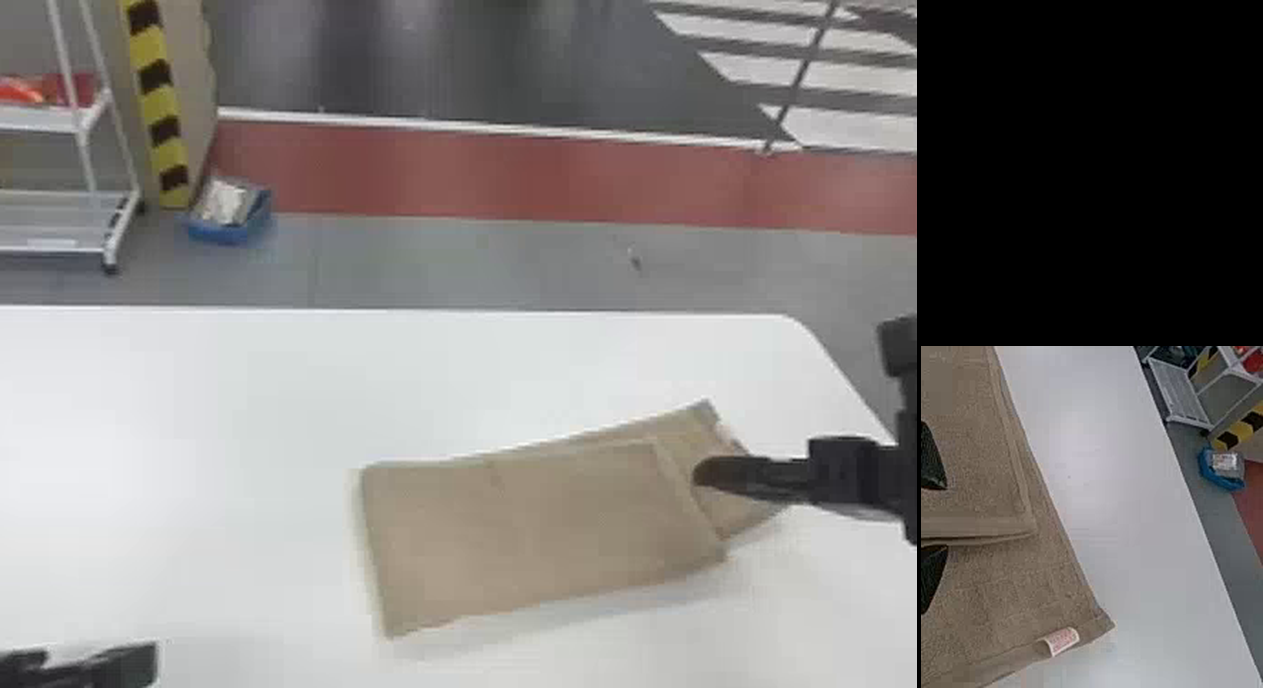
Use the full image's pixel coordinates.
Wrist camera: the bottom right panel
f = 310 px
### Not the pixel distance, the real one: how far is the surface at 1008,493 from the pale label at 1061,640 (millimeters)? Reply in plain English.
The surface at 1008,493 and the pale label at 1061,640 are 139 millimeters apart.

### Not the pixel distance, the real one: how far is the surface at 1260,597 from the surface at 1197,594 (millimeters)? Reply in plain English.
The surface at 1260,597 and the surface at 1197,594 are 1690 millimeters apart.

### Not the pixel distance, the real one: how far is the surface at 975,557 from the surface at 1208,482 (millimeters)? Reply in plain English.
The surface at 975,557 and the surface at 1208,482 are 2015 millimeters apart.

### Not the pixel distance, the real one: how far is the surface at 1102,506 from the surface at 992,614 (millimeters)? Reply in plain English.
The surface at 1102,506 and the surface at 992,614 are 170 millimeters apart.

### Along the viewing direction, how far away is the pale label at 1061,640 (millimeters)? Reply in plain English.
The z-distance from the camera to the pale label at 1061,640 is 227 millimeters.

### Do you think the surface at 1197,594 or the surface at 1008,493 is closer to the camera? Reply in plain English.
Looking at the surface at 1197,594 and the surface at 1008,493, what sits nearer the lens is the surface at 1008,493.

